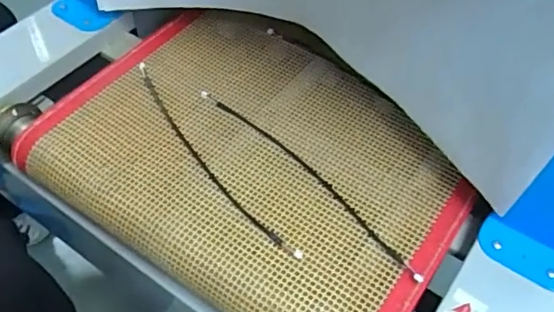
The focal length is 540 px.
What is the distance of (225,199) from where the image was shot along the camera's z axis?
0.482m

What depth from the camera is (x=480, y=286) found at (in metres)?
0.423

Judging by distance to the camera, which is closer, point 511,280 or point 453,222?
point 511,280

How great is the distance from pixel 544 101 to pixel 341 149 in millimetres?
202

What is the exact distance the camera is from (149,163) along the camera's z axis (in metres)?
0.509

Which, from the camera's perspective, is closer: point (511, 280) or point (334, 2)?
point (511, 280)

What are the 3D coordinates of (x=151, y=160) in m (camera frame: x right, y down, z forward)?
(-0.119, 0.004, 0.511)

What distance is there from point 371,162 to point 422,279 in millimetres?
132

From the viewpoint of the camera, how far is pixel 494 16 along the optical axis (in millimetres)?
366

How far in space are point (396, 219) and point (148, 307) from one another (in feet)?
2.190

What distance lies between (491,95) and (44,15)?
50.0 cm

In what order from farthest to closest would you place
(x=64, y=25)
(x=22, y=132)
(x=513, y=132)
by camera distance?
(x=64, y=25), (x=22, y=132), (x=513, y=132)

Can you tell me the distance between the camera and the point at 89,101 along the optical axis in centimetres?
55.0

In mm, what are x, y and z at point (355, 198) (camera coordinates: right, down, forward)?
(72, 38, 491)

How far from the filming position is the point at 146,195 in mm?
493

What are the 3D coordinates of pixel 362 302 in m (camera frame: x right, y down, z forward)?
(0.067, 0.115, 0.422)

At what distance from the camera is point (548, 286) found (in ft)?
1.399

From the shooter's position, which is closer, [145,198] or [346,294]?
[346,294]

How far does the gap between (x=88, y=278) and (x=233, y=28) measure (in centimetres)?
65.7

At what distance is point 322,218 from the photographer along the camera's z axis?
0.476 meters

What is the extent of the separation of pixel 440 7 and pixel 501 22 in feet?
0.196

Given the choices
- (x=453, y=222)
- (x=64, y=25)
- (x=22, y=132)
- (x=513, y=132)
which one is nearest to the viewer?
(x=513, y=132)

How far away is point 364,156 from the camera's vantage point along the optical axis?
524mm
